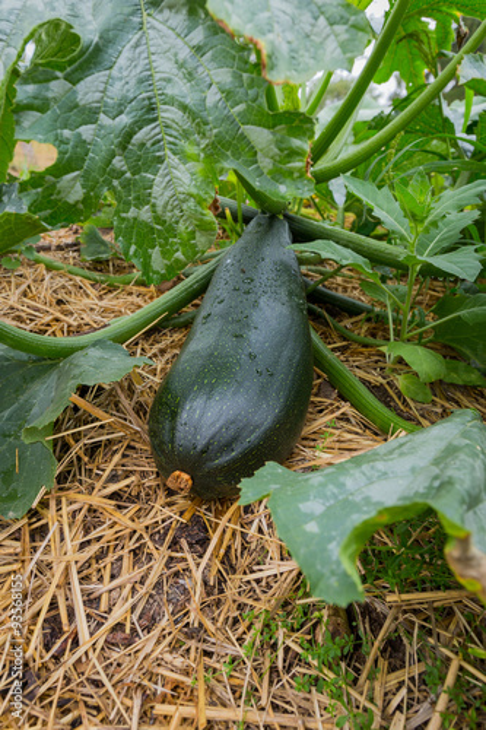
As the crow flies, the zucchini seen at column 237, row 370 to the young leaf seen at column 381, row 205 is 22 centimeters.
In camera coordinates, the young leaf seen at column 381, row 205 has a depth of 60 centimeters.
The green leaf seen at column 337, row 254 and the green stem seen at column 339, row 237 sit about 18 centimeters from each other.
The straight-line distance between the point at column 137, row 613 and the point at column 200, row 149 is 37 centimeters.
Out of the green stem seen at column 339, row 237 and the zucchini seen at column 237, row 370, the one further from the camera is the green stem.
